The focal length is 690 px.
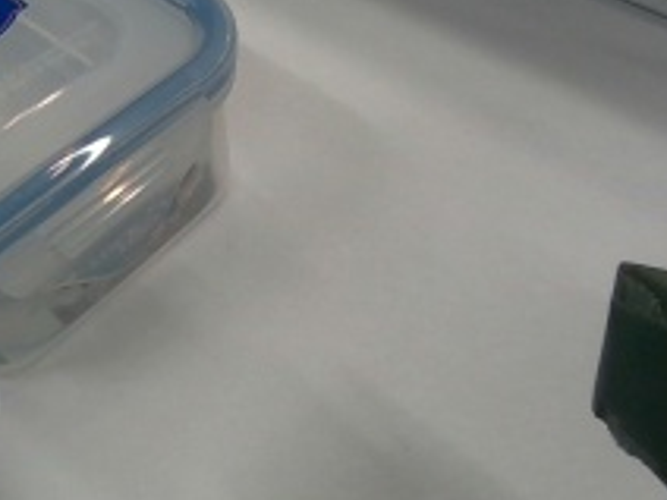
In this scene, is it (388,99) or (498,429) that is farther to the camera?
(388,99)

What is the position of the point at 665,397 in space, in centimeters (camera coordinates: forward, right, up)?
(8.3, 3.7, -1.7)

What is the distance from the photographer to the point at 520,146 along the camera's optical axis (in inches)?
7.29

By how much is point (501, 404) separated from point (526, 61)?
102mm

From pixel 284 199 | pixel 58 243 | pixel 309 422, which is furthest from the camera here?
pixel 284 199

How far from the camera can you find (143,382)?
14.6 cm

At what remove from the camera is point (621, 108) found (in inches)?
7.58

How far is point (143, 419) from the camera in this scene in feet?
0.47

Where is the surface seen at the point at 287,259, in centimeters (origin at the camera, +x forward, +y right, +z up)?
(16.5, -1.2, -0.2)

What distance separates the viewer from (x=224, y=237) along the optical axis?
0.17m

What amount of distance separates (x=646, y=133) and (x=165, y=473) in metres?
0.15

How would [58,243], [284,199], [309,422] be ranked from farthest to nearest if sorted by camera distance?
[284,199] > [309,422] > [58,243]

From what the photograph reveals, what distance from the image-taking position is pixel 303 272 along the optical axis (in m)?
0.16

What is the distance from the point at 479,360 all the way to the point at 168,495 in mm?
71

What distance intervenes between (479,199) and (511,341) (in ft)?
0.12

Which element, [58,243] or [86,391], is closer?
[58,243]

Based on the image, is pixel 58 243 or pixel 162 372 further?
pixel 162 372

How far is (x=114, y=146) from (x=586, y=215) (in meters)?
0.11

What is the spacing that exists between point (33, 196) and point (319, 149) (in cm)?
8.8

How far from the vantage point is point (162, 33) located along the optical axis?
132 mm

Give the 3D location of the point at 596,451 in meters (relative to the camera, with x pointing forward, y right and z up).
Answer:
(0.143, 0.051, -0.040)

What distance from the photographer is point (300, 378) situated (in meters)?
0.15

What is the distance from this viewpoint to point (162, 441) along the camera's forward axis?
14.0 centimetres
